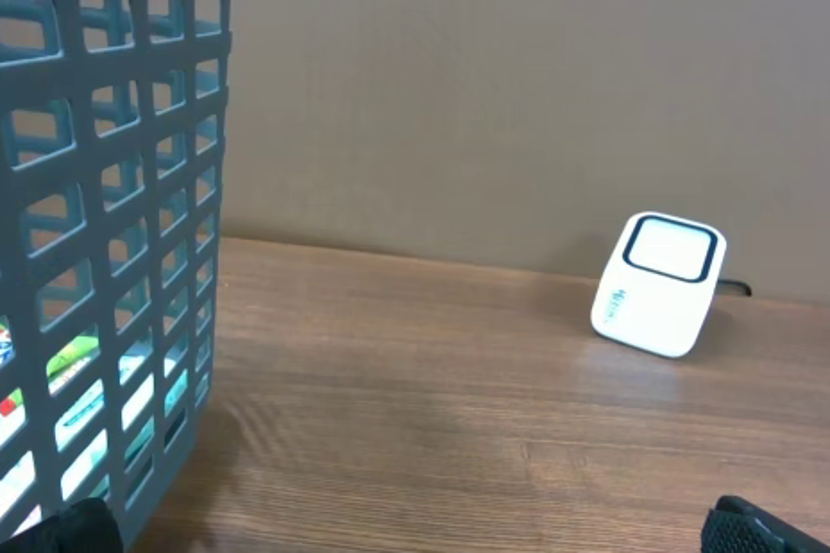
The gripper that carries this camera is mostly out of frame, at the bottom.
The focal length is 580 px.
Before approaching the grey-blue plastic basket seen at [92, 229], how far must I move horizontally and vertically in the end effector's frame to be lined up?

left by 9.7cm, up by 2.1cm

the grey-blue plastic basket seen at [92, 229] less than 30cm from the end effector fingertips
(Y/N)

Y

